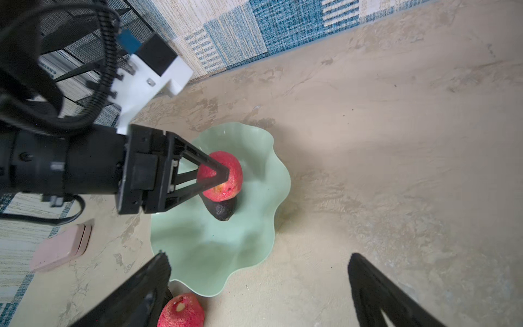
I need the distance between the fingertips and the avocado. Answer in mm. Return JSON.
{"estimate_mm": 184}

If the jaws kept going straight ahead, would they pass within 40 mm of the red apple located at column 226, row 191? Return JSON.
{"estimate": false}

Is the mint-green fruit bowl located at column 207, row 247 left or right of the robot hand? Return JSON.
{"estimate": "left"}

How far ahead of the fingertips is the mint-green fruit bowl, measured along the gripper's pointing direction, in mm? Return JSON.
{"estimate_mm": 139}

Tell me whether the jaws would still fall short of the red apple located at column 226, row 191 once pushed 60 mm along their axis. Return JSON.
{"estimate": true}

